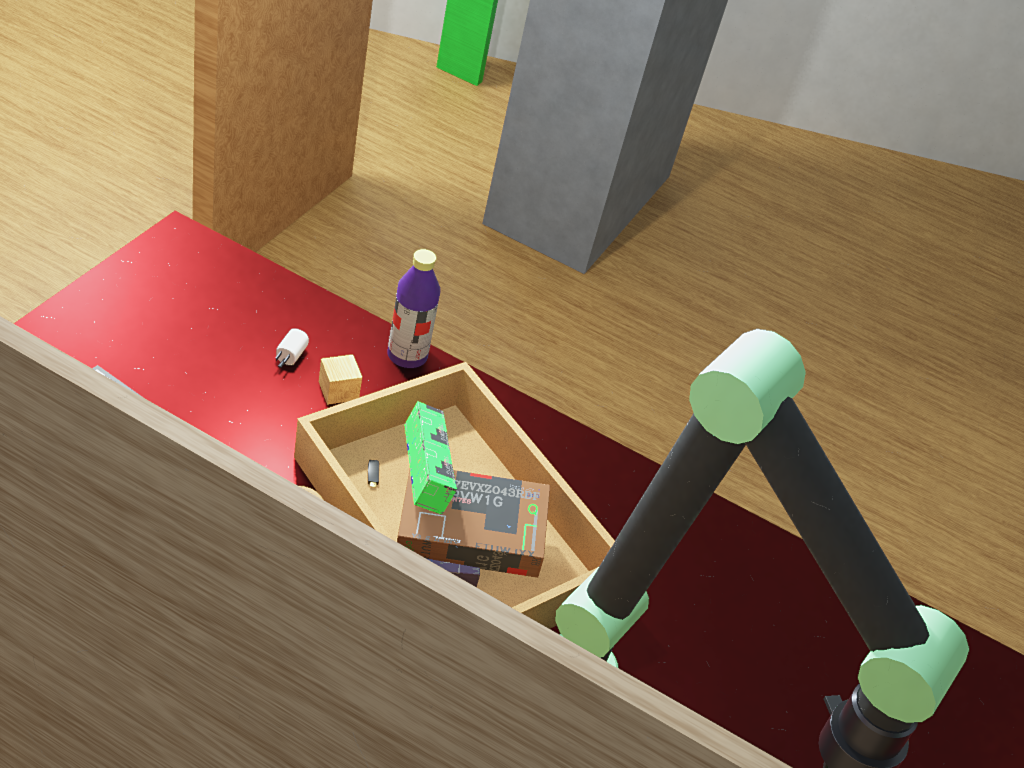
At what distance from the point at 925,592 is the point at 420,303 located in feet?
4.880

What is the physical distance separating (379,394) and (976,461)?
6.102 feet

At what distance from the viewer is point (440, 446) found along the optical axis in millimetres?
1572

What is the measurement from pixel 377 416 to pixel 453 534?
0.794ft

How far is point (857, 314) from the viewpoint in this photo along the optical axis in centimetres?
332.4

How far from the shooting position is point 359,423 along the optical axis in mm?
1678

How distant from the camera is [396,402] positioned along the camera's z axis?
1.695 metres

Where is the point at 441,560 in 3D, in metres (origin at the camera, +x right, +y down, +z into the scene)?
(-0.087, 0.217, 1.547)

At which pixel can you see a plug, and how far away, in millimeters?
[291,347], 1763 millimeters

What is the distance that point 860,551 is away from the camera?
111.1cm

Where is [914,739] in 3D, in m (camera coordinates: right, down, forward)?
(0.490, 0.433, 1.531)

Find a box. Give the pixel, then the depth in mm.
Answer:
[482,525], 1540 mm

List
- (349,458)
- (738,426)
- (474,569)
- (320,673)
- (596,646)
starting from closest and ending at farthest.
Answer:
(320,673), (738,426), (596,646), (474,569), (349,458)

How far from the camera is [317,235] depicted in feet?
10.300

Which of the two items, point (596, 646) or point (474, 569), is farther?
point (474, 569)

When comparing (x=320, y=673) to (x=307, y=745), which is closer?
(x=320, y=673)

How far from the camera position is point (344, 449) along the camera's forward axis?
1686 mm

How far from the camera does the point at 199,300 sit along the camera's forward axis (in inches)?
72.46

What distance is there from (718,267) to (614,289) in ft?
1.092
